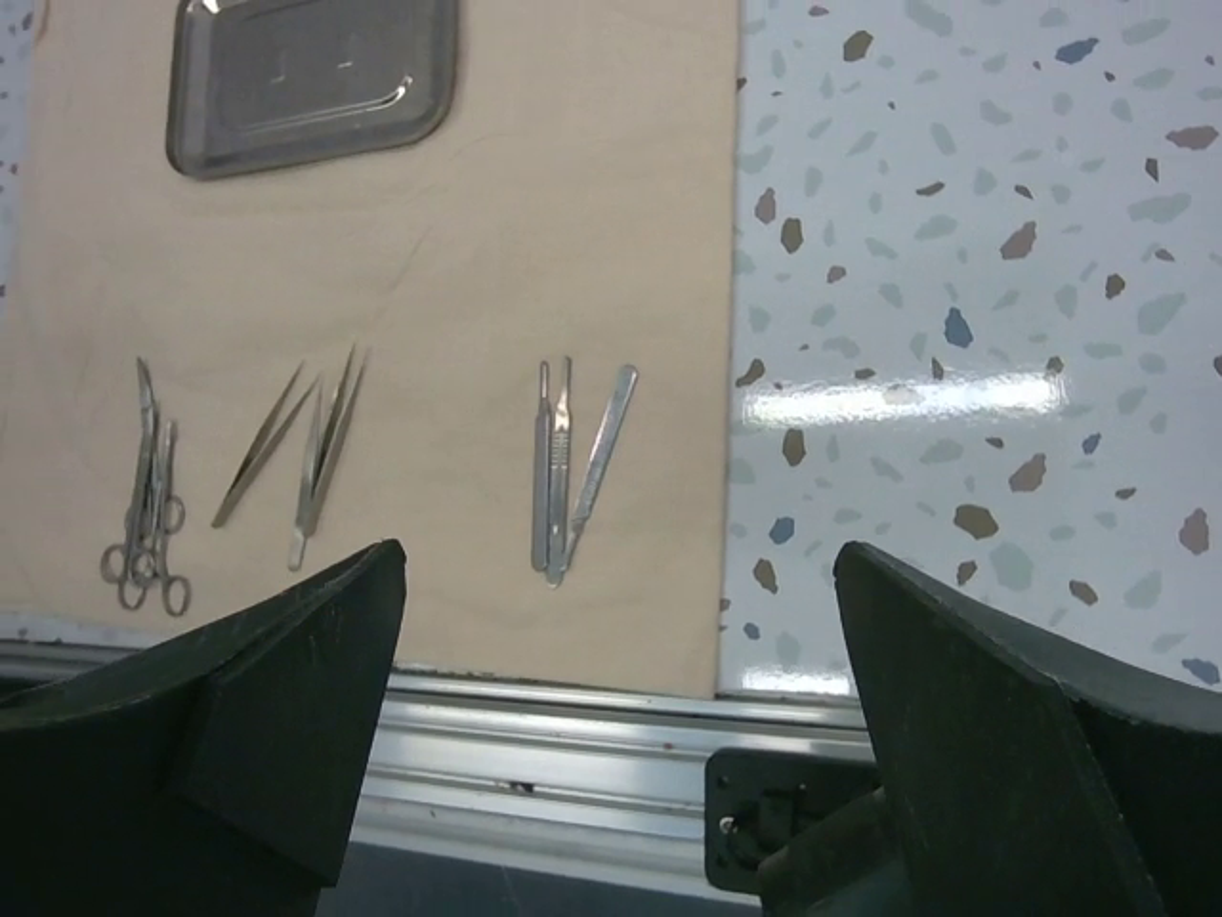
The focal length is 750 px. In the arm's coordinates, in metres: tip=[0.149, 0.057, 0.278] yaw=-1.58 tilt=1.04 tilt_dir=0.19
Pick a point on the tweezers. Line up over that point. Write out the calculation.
Tweezers: at (273, 430)
Where the gripper would land: (788, 566)
Offset right in the picture ~ -0.344 m
Offset up in the picture ~ 0.093 m
Picture right, in the arm's axes = (cos(yaw), sin(yaw)) = (cos(-1.58), sin(-1.58)) = (-0.009, -1.000)
Picture up, in the arm's axes = (-sin(yaw), cos(yaw)) = (1.000, -0.009)
Move = offset right * picture right + offset up * picture up = -0.344 * (-0.009, -1.000) + 0.093 * (1.000, -0.009) = (0.096, 0.343) m
Target = tip + move = (0.149, 0.057) + (0.096, 0.343) = (0.245, 0.400) m
Distance to move = sqrt(0.096**2 + 0.343**2) = 0.356 m
Already lined up (within 0.02 m)? 0.356 >= 0.02, so no
